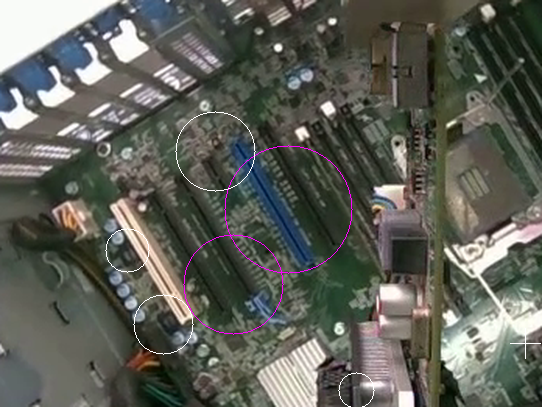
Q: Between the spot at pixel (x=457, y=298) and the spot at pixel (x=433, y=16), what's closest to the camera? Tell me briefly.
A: The spot at pixel (x=433, y=16) is nearer.
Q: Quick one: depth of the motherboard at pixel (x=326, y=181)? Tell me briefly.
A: The motherboard at pixel (x=326, y=181) sits about 0.39 m away.
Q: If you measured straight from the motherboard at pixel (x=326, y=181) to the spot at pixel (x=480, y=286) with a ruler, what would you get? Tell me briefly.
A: That's roughly 0.12 m.
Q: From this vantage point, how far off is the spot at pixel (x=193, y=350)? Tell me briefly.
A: Looks like 0.40 m.
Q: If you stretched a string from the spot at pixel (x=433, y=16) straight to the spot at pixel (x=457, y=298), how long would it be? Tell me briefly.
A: Straight line: 0.29 m.
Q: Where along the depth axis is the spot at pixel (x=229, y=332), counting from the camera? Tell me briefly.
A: That's 0.40 m.
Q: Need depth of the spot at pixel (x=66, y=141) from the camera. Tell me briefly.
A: That's 0.37 m.
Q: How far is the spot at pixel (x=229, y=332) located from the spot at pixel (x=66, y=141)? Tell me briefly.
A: It's about 0.15 m.
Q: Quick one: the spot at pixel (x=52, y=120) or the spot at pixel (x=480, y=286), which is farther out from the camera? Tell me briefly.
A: The farther one is the spot at pixel (x=480, y=286).
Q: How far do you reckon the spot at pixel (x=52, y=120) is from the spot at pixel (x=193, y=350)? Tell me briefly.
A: Just about 0.17 m.
